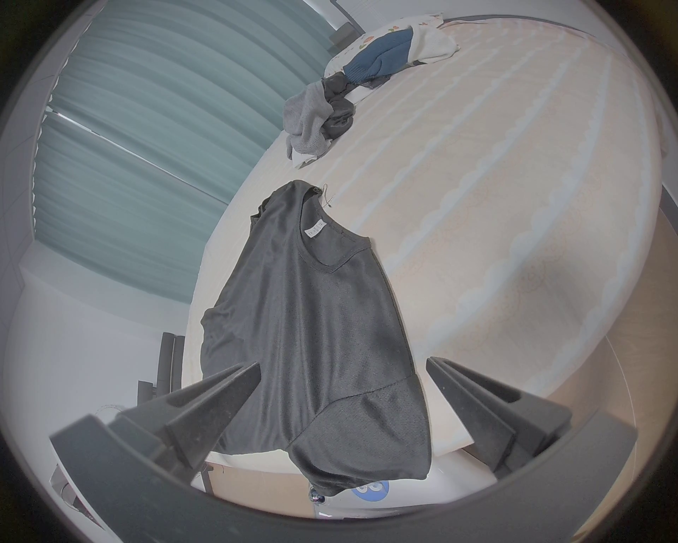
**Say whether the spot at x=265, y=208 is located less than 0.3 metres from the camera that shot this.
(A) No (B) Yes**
A

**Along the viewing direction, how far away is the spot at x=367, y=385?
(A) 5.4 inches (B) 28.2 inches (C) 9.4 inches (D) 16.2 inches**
A

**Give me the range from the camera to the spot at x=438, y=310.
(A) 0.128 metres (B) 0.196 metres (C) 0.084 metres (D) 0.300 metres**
A

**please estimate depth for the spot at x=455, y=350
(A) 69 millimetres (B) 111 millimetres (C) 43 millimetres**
B

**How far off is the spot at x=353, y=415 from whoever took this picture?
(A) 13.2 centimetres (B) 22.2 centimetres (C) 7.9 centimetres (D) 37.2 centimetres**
A

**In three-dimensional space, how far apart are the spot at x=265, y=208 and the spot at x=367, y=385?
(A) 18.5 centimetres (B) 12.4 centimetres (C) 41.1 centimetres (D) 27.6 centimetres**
C

